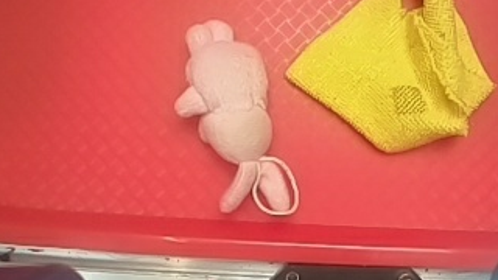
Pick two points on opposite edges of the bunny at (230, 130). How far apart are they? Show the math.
Real span ≈ 10.4 cm
Endpoints: (204, 21), (247, 198)
Apparent span = √((247 - 204)² + (198 - 21)²) = 182 px
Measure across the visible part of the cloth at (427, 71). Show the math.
Real span ≈ 9.1 cm
Endpoints: (355, 6), (472, 112)
Apparent span = √((472 - 355)² + (112 - 6)²) = 158 px
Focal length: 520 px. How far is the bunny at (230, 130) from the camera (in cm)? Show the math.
Depth = focal length · real span / apparent span = 520 · 10.4 / 182 = 29.7 cm
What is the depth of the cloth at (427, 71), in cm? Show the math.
Depth = focal length · real span / apparent span = 520 · 9.1 / 158 = 29.9 cm
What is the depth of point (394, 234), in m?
0.290
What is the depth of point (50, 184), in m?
0.297
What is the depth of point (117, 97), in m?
0.303
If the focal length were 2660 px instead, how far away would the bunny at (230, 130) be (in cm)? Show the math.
Depth = focal length · real span / apparent span = 2660 · 10.4 / 182 = 152.0 cm
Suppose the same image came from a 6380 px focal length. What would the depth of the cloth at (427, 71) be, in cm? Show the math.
Depth = focal length · real span / apparent span = 6380 · 9.1 / 158 = 367.5 cm
